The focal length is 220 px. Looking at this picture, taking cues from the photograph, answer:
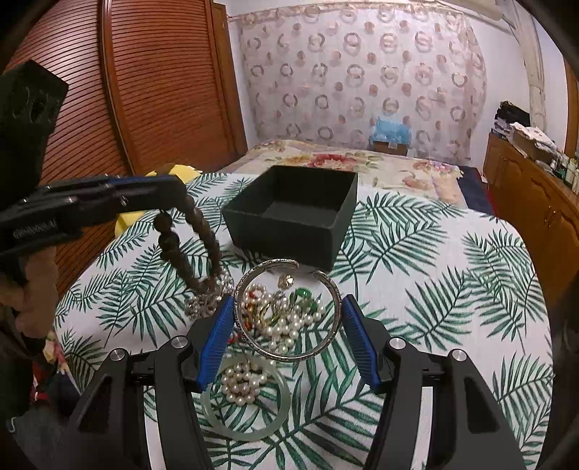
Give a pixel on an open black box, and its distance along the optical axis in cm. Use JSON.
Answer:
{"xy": [282, 239], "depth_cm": 22.7}

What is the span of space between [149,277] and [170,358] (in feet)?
0.784

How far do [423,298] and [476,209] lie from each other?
0.914m

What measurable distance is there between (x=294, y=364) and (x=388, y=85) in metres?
2.123

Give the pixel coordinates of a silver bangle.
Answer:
(290, 356)

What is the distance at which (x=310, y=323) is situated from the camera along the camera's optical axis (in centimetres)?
18.5

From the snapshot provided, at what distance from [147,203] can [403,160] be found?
4.448 feet

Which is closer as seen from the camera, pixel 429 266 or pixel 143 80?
pixel 429 266

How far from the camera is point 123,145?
2.208ft

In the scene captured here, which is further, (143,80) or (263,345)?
(143,80)

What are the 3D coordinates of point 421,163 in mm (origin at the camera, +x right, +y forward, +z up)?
(779, 1081, 471)

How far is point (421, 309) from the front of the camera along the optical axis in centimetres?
17.7

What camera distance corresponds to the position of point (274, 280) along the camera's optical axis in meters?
0.231

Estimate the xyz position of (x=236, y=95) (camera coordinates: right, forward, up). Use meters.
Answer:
(-0.519, 1.840, 1.488)

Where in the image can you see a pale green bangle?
(251, 435)

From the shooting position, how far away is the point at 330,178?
290 mm

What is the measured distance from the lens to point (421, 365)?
60 millimetres

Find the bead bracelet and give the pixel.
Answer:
[206,235]

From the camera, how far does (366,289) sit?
8.14 inches

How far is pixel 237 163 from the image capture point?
1211 mm

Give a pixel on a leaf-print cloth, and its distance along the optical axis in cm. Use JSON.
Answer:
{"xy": [434, 289], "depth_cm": 19.0}

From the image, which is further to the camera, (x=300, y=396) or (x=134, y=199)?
(x=300, y=396)
